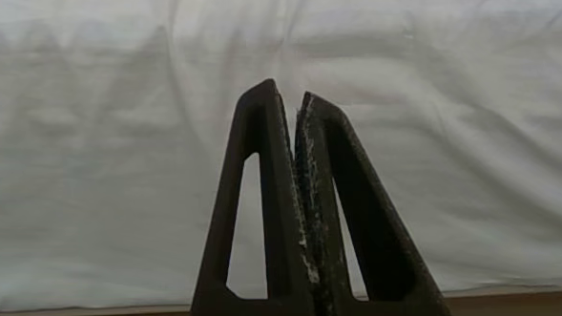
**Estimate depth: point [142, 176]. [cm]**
Approximately 39.7 centimeters

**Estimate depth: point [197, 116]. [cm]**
Approximately 36.8 centimeters

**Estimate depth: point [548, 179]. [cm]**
Approximately 41.5 centimeters

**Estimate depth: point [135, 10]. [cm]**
Approximately 35.0 centimeters

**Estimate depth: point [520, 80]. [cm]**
Approximately 37.5 centimeters

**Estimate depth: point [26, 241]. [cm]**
Approximately 42.9 centimeters

